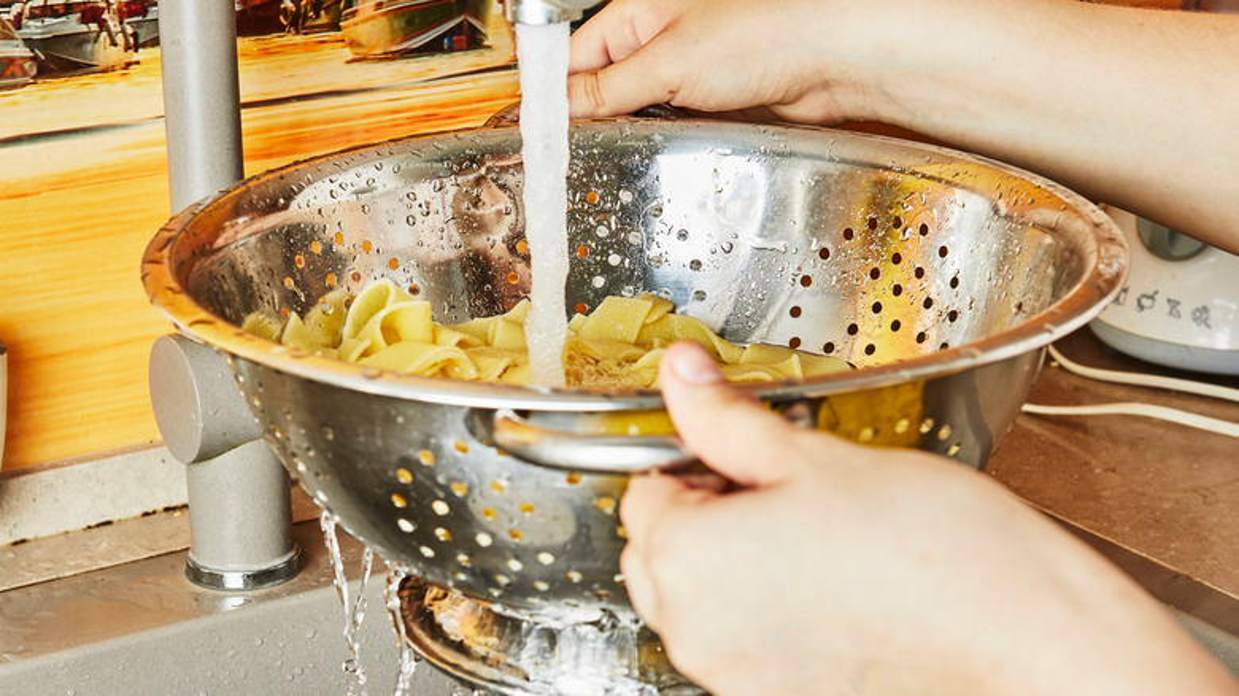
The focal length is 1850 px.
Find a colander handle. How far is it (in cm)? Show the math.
Position in the image: (575, 445)
Edge pixels: (469, 428), (693, 463)
Span in the image = sqrt((693 - 469)**2 + (463 - 428)**2) = 227 px
True span ~ 5.2 cm
Depth = focal length * true span / span in the image = 1850 * 5.2 / 227 = 42.4 cm
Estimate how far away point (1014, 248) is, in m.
0.557
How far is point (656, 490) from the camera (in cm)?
42.7
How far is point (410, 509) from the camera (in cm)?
46.6
